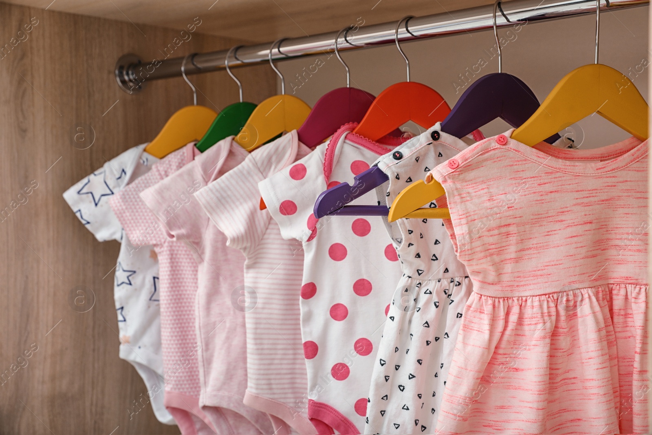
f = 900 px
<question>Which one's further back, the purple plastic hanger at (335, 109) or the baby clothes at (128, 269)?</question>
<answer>baby clothes</answer>
